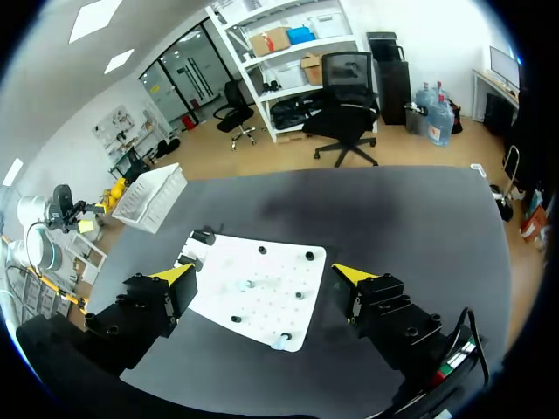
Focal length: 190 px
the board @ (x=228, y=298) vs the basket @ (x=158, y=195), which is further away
basket
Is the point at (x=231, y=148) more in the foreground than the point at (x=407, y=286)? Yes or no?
no
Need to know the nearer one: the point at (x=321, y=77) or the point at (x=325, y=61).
point at (x=325, y=61)
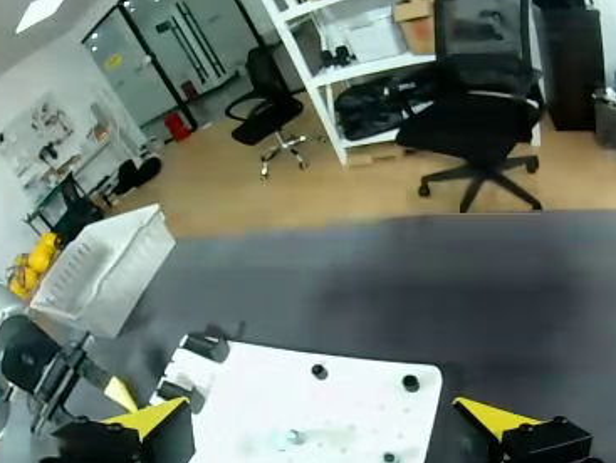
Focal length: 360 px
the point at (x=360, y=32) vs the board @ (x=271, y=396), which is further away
point at (x=360, y=32)
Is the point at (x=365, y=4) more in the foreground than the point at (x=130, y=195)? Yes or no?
yes
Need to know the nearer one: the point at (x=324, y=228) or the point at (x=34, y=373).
point at (x=34, y=373)
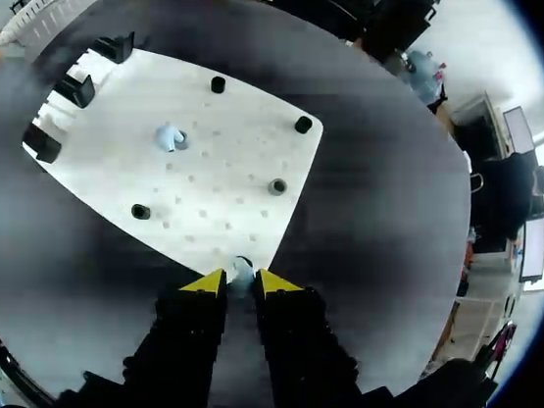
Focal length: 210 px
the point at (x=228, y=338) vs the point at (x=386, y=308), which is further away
point at (x=386, y=308)
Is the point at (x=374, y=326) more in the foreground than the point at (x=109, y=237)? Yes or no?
no
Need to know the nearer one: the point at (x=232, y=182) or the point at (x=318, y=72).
point at (x=232, y=182)
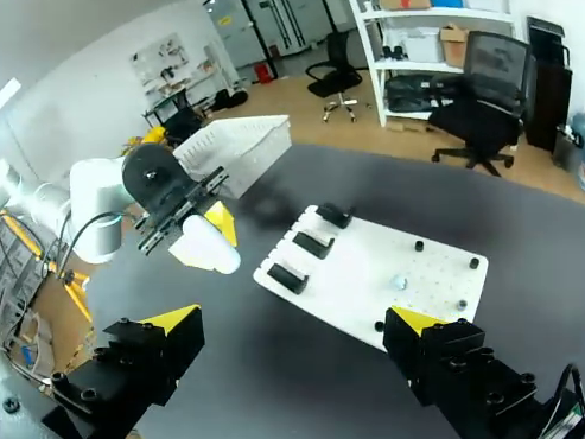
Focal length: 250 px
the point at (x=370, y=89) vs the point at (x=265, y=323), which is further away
point at (x=370, y=89)
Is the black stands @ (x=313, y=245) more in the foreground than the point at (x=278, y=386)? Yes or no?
no
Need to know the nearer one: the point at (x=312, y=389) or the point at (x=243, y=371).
point at (x=312, y=389)
